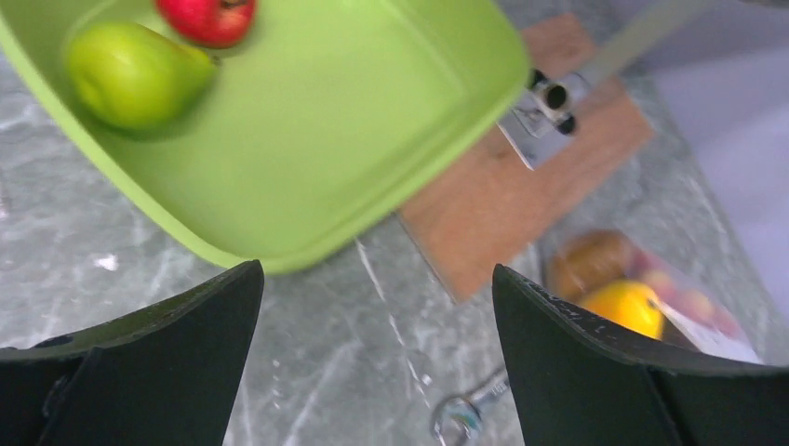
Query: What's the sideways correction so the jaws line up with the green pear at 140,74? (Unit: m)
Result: left by 0.155
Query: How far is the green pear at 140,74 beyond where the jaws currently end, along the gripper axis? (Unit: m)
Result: 0.151
